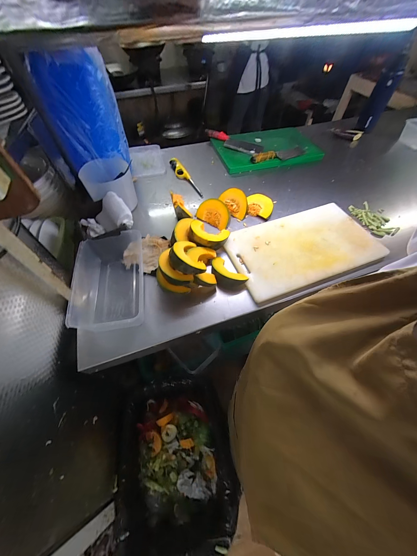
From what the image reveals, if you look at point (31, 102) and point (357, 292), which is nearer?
point (357, 292)

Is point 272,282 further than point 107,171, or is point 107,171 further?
point 107,171

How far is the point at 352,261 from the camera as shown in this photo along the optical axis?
1.983 ft

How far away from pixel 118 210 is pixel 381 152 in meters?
1.447

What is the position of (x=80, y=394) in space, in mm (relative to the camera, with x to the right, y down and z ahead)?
(-386, 350, 628)

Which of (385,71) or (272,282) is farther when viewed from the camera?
(385,71)

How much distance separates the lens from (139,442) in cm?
69.8

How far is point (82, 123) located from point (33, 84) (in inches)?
4.66

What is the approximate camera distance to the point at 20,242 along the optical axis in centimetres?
34.9

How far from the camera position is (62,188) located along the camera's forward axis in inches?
34.20

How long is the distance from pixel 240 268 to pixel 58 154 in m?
0.773

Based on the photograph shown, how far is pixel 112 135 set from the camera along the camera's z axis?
0.687 meters

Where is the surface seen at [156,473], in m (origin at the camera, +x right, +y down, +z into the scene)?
(-0.162, 0.615, 0.655)

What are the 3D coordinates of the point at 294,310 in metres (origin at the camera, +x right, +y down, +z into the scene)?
(0.111, 0.042, 0.267)

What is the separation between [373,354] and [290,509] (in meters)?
0.146

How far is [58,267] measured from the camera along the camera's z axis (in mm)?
530

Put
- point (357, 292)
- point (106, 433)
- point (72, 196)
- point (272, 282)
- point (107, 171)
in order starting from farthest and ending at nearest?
point (72, 196) > point (107, 171) > point (106, 433) > point (272, 282) > point (357, 292)

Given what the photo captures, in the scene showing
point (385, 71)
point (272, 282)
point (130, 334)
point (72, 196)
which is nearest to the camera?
point (130, 334)

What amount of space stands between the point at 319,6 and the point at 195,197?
63.0 cm

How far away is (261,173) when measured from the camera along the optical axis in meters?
0.913

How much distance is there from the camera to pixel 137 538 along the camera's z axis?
54.1 cm

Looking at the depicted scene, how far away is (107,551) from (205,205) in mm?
1419

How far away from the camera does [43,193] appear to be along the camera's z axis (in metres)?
0.846
